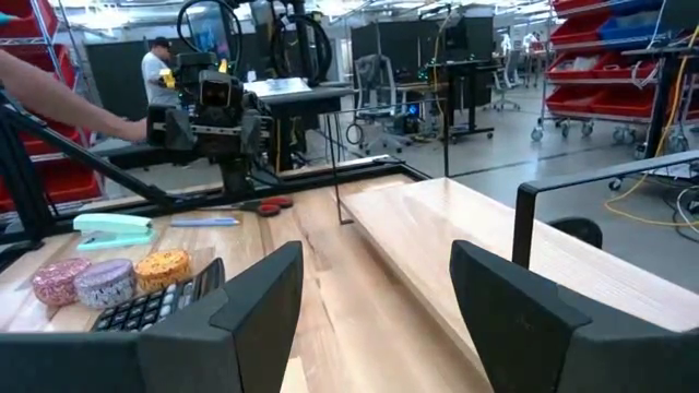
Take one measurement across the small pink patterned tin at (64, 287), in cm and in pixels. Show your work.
Actual size ≈ 5.0 cm
Edge pixels: (58, 262), (69, 302)
Size in the image = √((69 - 58)² + (302 - 262)²) = 41 px
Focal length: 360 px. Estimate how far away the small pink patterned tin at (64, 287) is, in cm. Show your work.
Depth = focal length · actual size / size in the image = 360 · 5.0 / 41 = 43.9 cm
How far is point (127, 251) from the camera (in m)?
0.54
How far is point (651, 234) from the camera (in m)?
2.07
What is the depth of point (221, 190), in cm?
76.0
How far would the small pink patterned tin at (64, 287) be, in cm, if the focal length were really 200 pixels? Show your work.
Depth = focal length · actual size / size in the image = 200 · 5.0 / 41 = 24.4 cm
